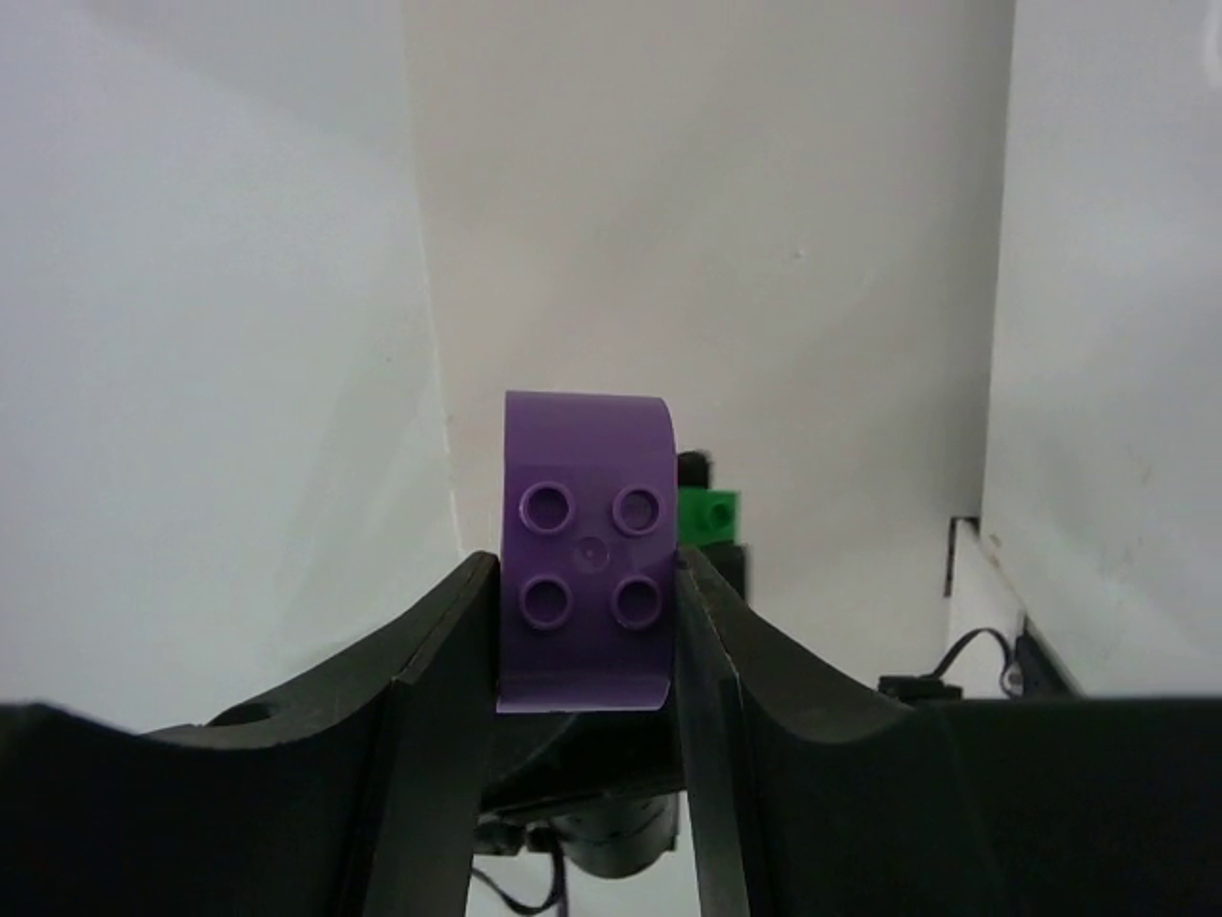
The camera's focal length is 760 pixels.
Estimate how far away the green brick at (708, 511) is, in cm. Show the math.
Real size ~ 1.7 cm
Endpoints: (708, 490), (708, 543)
Size in pixels = 543 - 490 = 53 px
Distance = focal length * real size / size in pixels = 760 * 1.7 / 53 = 24.4 cm
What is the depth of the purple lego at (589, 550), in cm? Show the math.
Real size ~ 5.8 cm
Endpoints: (585, 710), (593, 396)
Size in pixels = sqrt((593 - 585)**2 + (710 - 396)**2) = 314 px
Distance = focal length * real size / size in pixels = 760 * 5.8 / 314 = 14.0 cm
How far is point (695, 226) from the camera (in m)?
0.735
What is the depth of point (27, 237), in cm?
86.2
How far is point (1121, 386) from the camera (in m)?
0.427
